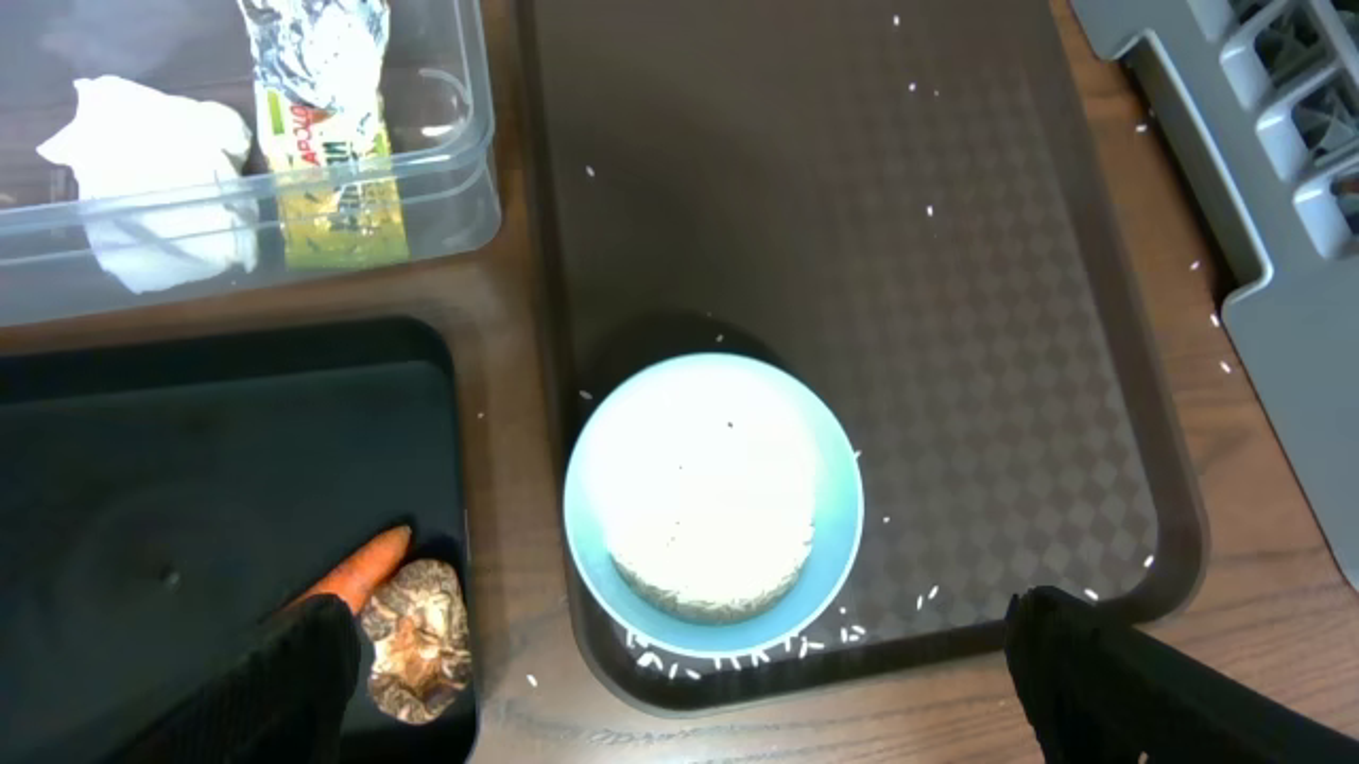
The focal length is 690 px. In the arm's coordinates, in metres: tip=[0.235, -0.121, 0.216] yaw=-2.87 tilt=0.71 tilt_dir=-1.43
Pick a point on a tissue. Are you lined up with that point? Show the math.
Tissue: pixel (149, 141)
Where the gripper would land if lowered straight down: (628, 578)
Gap right in the image ≈ -0.227 m
Gap up in the image ≈ 0.192 m
Image right, in the arm's axes = (cos(yaw), sin(yaw)) = (cos(-2.87), sin(-2.87)) = (-0.963, -0.268)
Image up, in the arm's axes = (-sin(yaw), cos(yaw)) = (0.268, -0.963)
Move = gap right × image right + gap up × image up = -0.227 × (-0.963, -0.268) + 0.192 × (0.268, -0.963) = (0.270, -0.124) m
New position = tip + move = (0.235, -0.121) + (0.270, -0.124) = (0.505, -0.245) m
Distance to move = √(0.270² + (-0.124)²) = 0.297 m
Lined up (within 0.02 m)? 0.297 ≥ 0.02, so no
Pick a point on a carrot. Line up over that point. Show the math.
Carrot: pixel (374, 559)
Where the gripper would land if lowered straight down: (628, 578)
Gap right in the image ≈ -0.105 m
Gap up in the image ≈ 0.006 m
Image right, in the arm's axes = (cos(yaw), sin(yaw)) = (cos(-2.87), sin(-2.87)) = (-0.963, -0.268)
Image up, in the arm's axes = (-sin(yaw), cos(yaw)) = (0.268, -0.963)
Move = gap right × image right + gap up × image up = -0.105 × (-0.963, -0.268) + 0.006 × (0.268, -0.963) = (0.103, 0.022) m
New position = tip + move = (0.235, -0.121) + (0.103, 0.022) = (0.338, -0.099) m
Distance to move = √(0.103² + 0.022²) = 0.105 m
Lined up to begin with (within 0.02 m)? 0.105 ≥ 0.02, so no
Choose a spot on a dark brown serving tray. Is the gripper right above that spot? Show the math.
Dark brown serving tray: pixel (818, 192)
Where the gripper would land if lowered straight down: (628, 578)
Gap right in the image ≈ 0.093 m
Gap up in the image ≈ 0.194 m
Image right, in the arm's axes = (cos(yaw), sin(yaw)) = (cos(-2.87), sin(-2.87)) = (-0.963, -0.268)
Image up, in the arm's axes = (-sin(yaw), cos(yaw)) = (0.268, -0.963)
Move = gap right × image right + gap up × image up = 0.093 × (-0.963, -0.268) + 0.194 × (0.268, -0.963) = (-0.038, -0.212) m
New position = tip + move = (0.235, -0.121) + (-0.038, -0.212) = (0.197, -0.333) m
Distance to move = √((-0.038)² + (-0.212)²) = 0.215 m
Lined up (within 0.02 m)? 0.215 ≥ 0.02, so no
